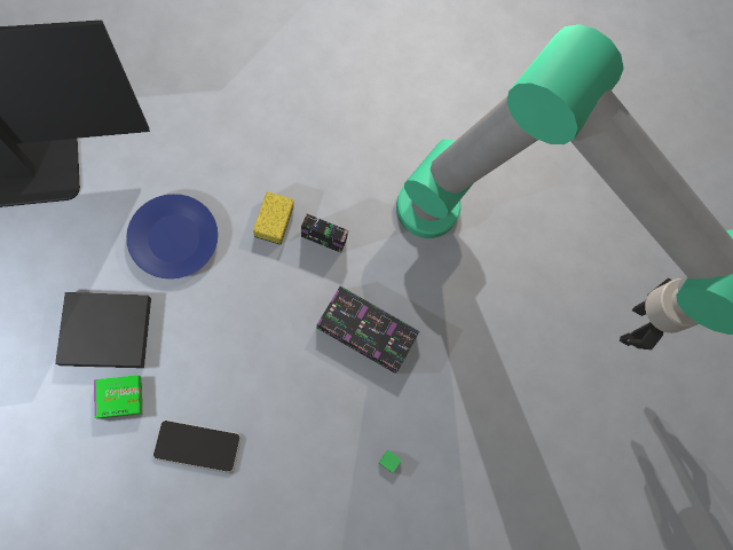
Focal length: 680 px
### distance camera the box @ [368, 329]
131 cm

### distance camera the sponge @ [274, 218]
135 cm

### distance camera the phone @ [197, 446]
125 cm

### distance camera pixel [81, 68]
108 cm

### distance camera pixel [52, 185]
135 cm

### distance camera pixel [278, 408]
129 cm

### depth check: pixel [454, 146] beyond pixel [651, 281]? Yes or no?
No

